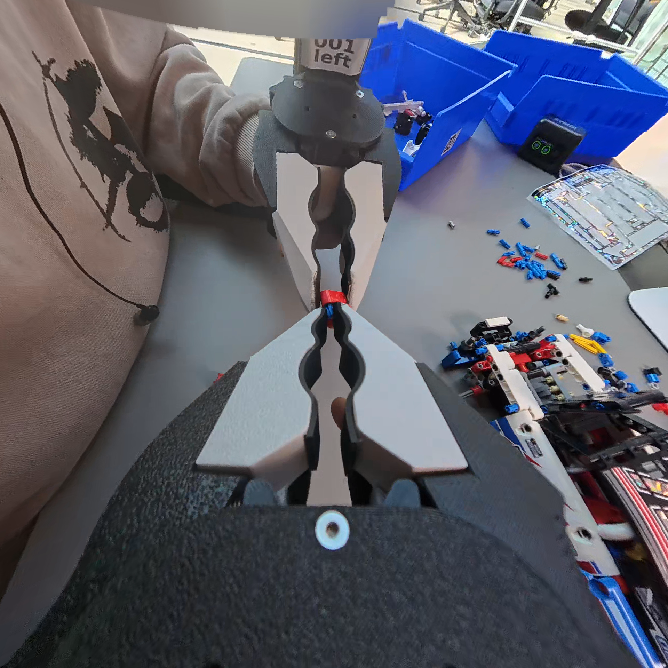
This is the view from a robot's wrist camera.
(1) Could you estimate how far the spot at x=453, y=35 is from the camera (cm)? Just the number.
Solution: 305.7
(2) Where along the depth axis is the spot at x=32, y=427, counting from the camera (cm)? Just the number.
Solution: 15.6
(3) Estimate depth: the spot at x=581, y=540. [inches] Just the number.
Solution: 6.8
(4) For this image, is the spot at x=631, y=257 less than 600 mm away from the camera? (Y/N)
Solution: Y
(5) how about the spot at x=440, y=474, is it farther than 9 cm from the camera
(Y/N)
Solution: N
